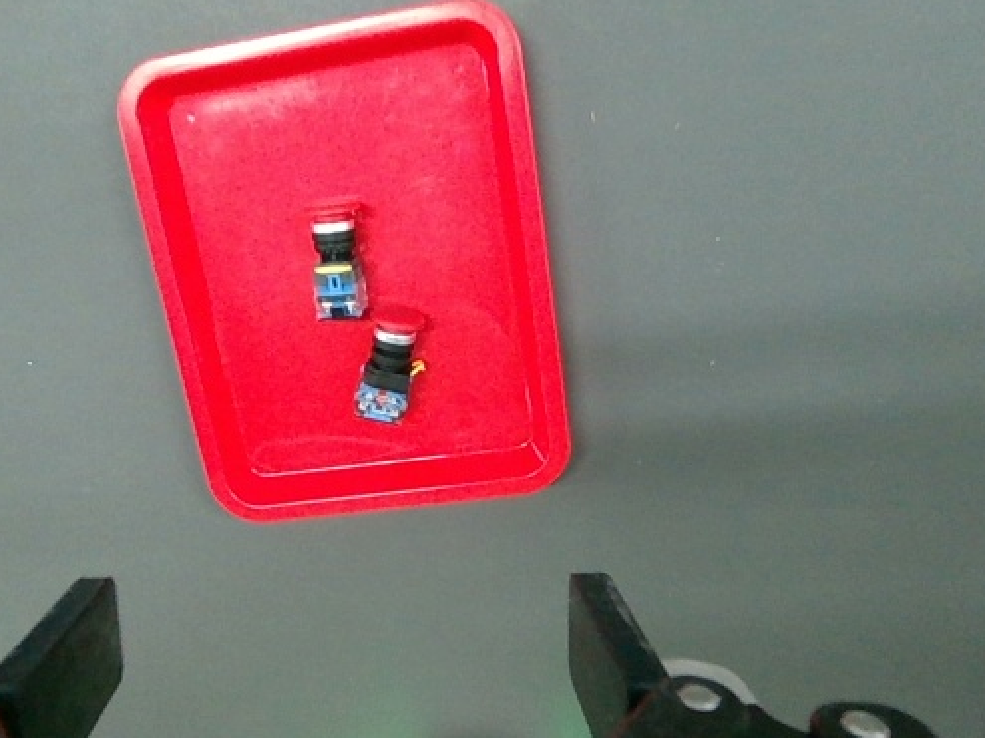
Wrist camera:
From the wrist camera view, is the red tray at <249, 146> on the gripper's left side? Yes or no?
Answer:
yes
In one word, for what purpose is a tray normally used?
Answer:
Carrying
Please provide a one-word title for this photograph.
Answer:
Workspace
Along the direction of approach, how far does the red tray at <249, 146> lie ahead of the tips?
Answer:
Approximately 38.2 cm.
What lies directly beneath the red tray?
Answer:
A plain grey surface
